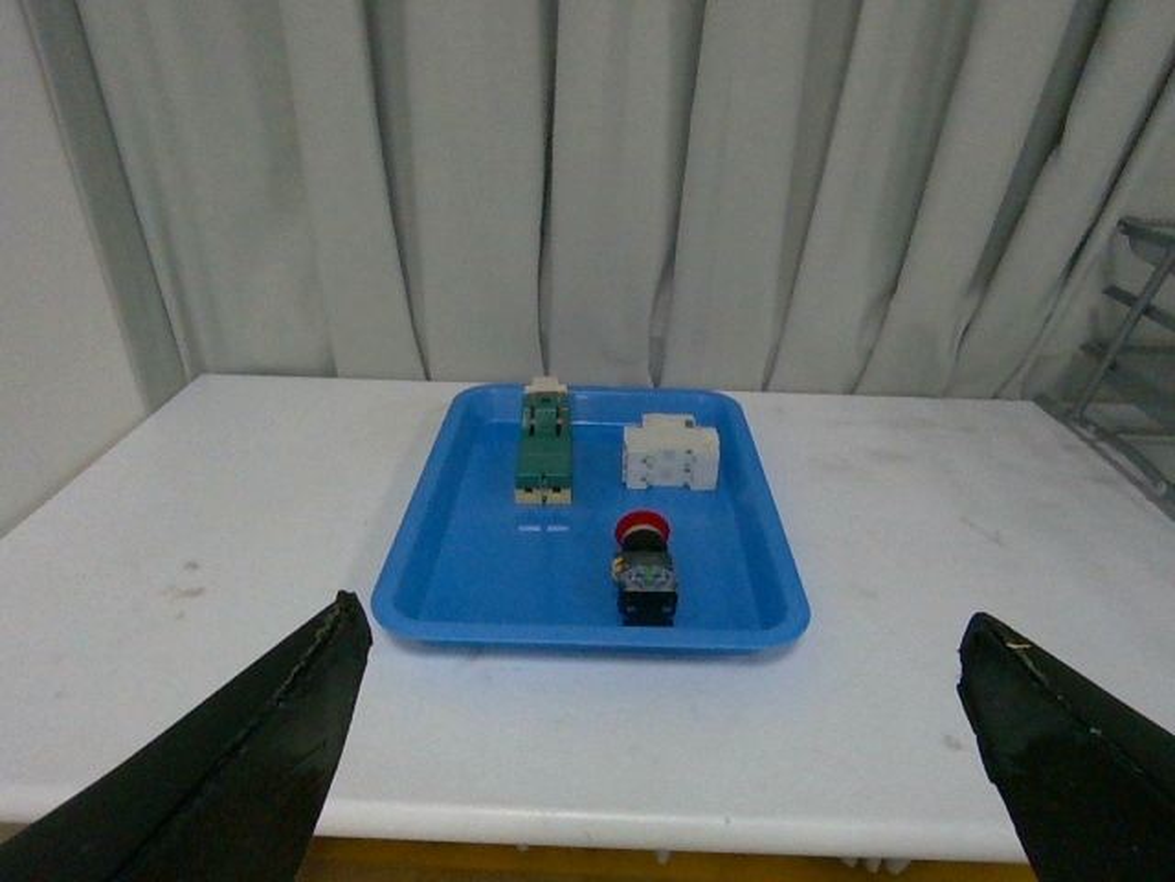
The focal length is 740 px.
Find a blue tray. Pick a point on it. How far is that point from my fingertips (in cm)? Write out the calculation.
Where the fingertips would meet: at (651, 606), depth ≈ 10.2 cm
Blue tray: at (483, 570), depth ≈ 51.0 cm
Forward = object depth - fingertip depth = 51.0 - 10.2 = 40.8 cm
Right of the fingertips ≈ -8.0 cm
Down from the fingertips ≈ 6.1 cm
Distance = sqrt(forward^2 + right^2 + down^2) = sqrt(40.8^2 + (-8.0)^2 + 6.1^2) = 42.0 cm
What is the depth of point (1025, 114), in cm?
57.8
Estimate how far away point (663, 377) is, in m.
0.745
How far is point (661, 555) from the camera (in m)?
0.472
